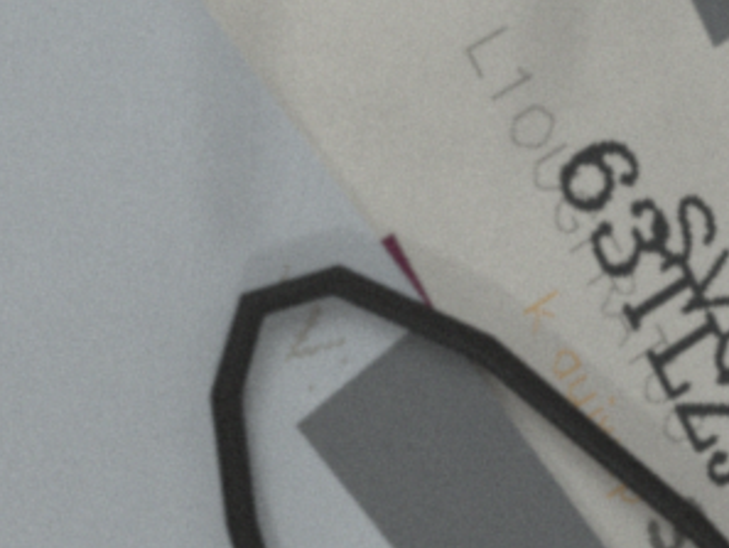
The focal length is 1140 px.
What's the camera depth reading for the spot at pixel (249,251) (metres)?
0.157
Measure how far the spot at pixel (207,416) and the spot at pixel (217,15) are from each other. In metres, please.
0.054
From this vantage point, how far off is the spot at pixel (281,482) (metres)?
0.159
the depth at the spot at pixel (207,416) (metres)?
0.156
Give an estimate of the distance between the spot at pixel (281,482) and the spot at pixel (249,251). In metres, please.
0.033
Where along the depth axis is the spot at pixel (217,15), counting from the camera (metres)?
0.156
